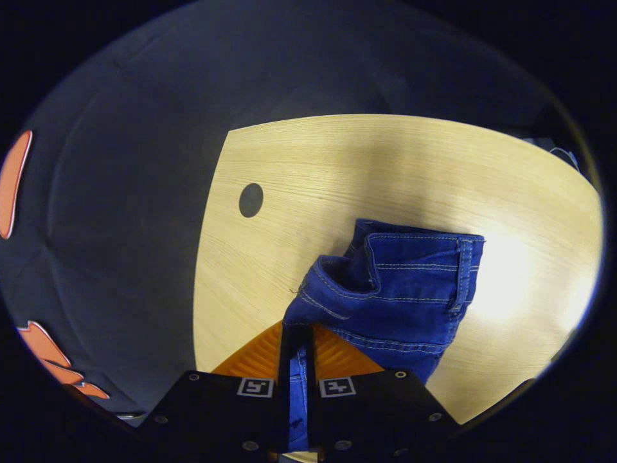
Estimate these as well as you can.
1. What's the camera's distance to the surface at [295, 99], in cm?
Close to 38.6 cm.
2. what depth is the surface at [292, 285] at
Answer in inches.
That's 9.9 in.
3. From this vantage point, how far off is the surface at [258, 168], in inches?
Roughly 12.1 in.
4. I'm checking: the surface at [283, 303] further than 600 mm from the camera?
No
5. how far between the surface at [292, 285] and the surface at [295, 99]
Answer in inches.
Just about 17.5 in.
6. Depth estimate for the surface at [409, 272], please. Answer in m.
Its depth is about 0.157 m.
